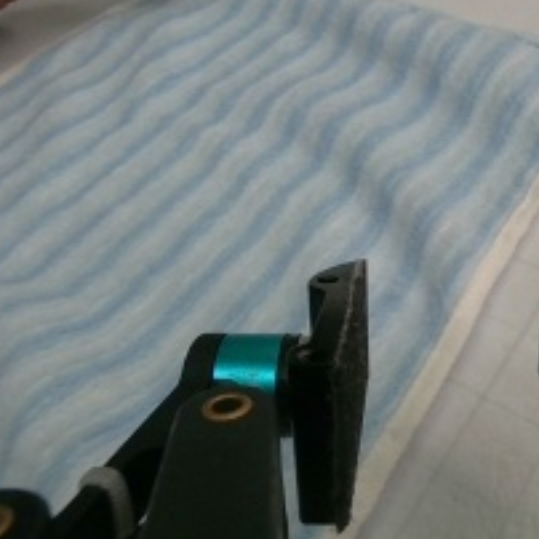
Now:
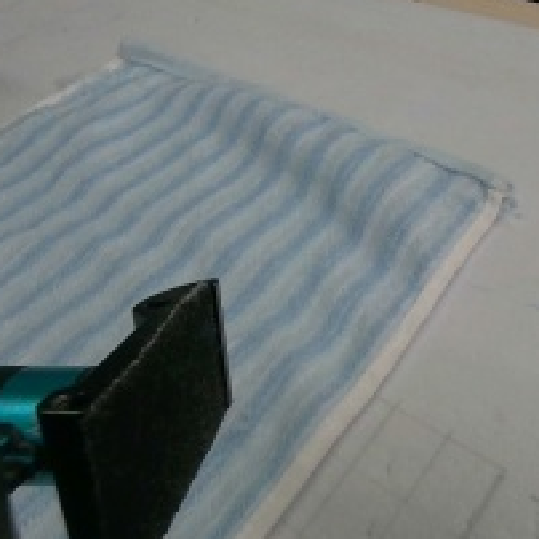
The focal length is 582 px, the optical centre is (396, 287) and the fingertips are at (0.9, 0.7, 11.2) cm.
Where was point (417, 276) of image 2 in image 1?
out of view
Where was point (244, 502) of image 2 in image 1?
[409, 362]
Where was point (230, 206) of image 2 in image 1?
[325, 89]
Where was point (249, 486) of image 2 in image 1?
[411, 347]
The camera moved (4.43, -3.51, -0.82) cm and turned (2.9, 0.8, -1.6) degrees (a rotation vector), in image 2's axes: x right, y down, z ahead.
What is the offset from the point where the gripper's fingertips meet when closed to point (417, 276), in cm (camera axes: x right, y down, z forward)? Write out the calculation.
Match in image 1: out of view, so can't triangulate
Depth ≈ 22.5 cm
Right of the camera = (x - centre x) * depth / focal length = (417 - 396) * 22.5 / 582 = 0.8 cm
Down from the camera = (y - centre y) * depth / focal length = (276 - 287) * 22.5 / 582 = -0.4 cm
From the fingertips = (right, down, depth) - fingertips = (0.8, -0.4, 22.5) - (0.9, 0.7, 11.2) = (-0.1, -1.1, 11.3) cm
Between the fingers? no
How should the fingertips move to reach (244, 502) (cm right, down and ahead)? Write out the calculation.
Match in image 1: (409, 362)
Lens distortion: small
Without the rotation = (409, 362) rotated by (-2.9, -0.8, 1.6) degrees = (398, 392)
Parallax in x = 398 - 244 = 154 px
Pixels from centre = 398 - 396 = 2 px
Depth = (focal length * move right - pixels from centre * move ahead) / parallax = (582 * 4.43 - 2 * (-0.82)) / 154 = (2578.26 - (-1.64)) / 154 = 2579.9 / 154 = 16.8 cm
Right of the camera = (x - centre x) * depth / focal length = (244 - 396) * 16.8 / 582 = -4.4 cm
Down from the camera = (y - centre y) * depth / focal length = (502 - 287) * 16.8 / 582 = 6.2 cm
From the fingertips = (right, down, depth) - fingertips = (-4.4, 6.2, 16.8) - (0.9, 0.7, 11.2) = (-5.3, 5.5, 5.6) cm
Between the fingers? no
